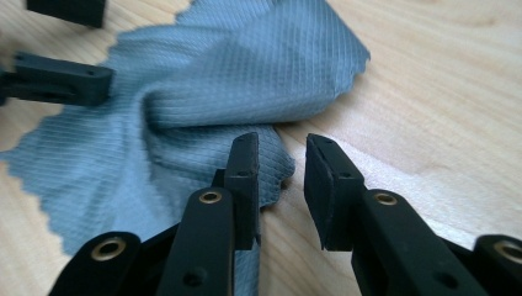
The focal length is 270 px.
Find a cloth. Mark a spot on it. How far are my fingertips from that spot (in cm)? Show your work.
Where the fingertips would meet: at (281, 163), depth ≈ 11.2 cm
Cloth: at (202, 105), depth ≈ 12.7 cm
Forward = object depth − fingertip depth = 12.7 − 11.2 = 1.5 cm
Right of the fingertips ≈ -3.6 cm
Down from the fingertips ≈ -2.7 cm
Distance = √(forward² + right² + down²) = √(1.5² + (-3.6)² + (-2.7)²) = 4.7 cm
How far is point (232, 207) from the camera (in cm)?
6.7
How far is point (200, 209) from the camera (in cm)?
6.5
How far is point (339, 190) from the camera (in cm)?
7.3
